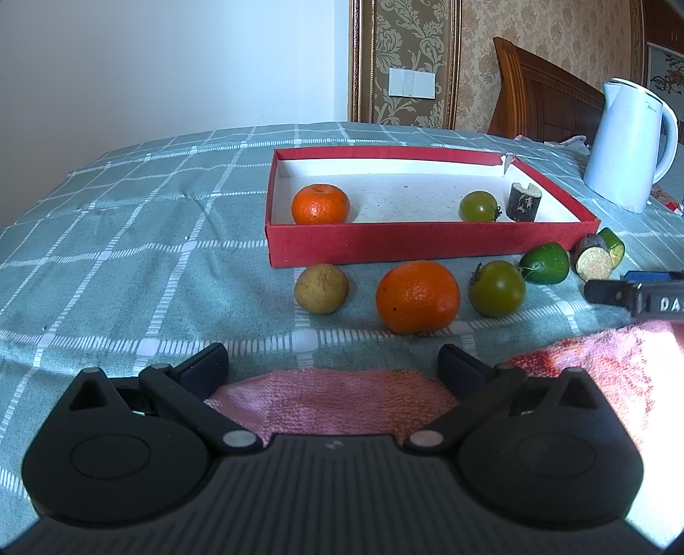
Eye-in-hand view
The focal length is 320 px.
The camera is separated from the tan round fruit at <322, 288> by 17.0cm.
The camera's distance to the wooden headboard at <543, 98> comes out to 98.4cm.
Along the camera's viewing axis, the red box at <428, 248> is 22.0cm out.
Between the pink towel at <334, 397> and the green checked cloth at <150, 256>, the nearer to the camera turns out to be the pink towel.
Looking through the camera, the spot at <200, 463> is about 5.0cm away.
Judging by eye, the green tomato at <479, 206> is 25.2cm from the camera.
